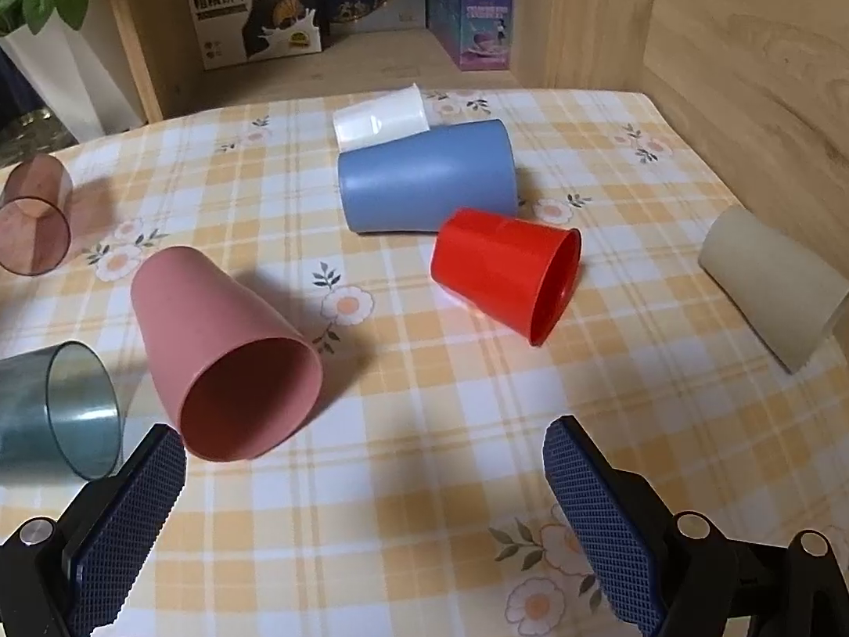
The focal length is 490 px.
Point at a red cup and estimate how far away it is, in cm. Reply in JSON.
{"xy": [513, 268], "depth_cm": 22.4}
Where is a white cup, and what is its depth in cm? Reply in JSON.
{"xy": [391, 116], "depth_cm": 32.3}
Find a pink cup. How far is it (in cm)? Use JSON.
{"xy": [235, 374], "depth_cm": 24.1}
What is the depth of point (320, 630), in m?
0.17
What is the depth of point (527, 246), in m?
0.22
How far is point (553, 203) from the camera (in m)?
0.33
